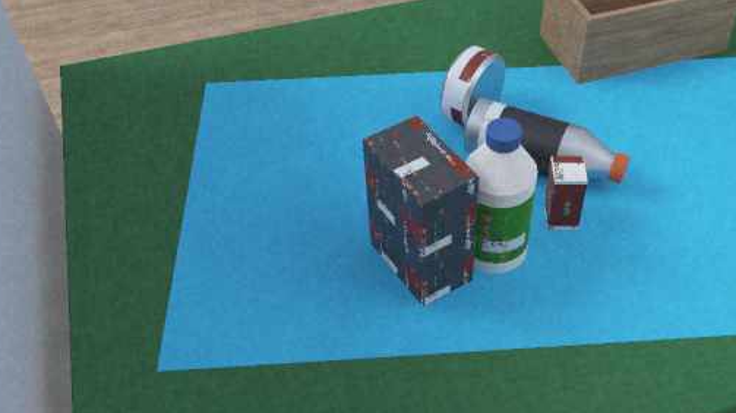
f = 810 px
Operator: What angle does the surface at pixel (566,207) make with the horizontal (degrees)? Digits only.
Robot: 90
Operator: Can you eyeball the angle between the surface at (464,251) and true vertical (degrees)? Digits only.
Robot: 0
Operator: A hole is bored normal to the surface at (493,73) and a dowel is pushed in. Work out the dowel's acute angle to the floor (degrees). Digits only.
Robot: 0
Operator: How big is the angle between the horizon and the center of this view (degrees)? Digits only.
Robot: 46
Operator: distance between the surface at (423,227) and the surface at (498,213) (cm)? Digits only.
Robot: 8.0
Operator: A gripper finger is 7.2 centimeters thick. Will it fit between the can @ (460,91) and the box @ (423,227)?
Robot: yes
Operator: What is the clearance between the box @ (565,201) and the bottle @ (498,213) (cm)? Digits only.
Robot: 2.6
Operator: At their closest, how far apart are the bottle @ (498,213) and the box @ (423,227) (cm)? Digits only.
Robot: 0.9
